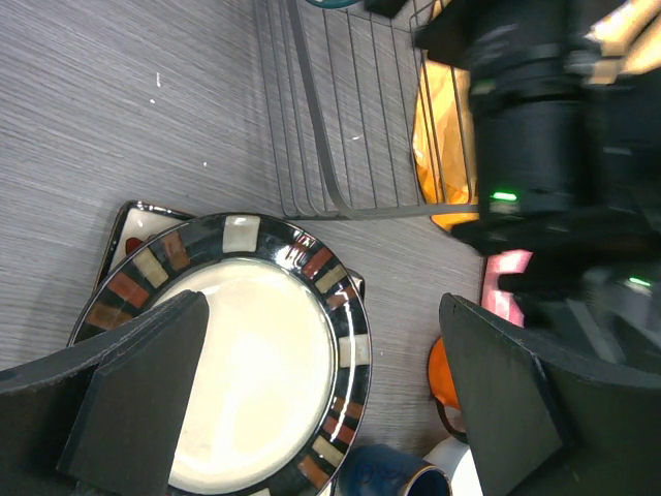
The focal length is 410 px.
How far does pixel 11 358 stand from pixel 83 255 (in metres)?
0.07

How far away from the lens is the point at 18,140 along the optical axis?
0.24 metres

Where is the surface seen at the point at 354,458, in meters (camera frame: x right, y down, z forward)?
(0.021, 0.187, 0.362)

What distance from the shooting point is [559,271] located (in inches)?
7.22

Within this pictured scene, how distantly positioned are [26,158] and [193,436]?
0.20m

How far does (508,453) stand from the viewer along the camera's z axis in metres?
0.09

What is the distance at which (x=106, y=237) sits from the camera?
262mm

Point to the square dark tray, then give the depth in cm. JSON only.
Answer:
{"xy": [132, 222], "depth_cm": 25.6}

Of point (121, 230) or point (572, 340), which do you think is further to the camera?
point (121, 230)

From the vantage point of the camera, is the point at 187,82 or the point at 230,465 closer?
the point at 230,465

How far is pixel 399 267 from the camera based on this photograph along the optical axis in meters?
0.42

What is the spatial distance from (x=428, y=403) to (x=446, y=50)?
1.151 ft

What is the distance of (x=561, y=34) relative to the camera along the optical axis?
0.17 m

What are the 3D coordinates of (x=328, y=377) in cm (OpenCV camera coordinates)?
(-0.2, 10.4, 33.0)

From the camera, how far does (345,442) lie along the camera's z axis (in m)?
0.32

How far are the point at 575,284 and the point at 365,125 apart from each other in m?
0.28

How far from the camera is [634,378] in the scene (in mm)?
70
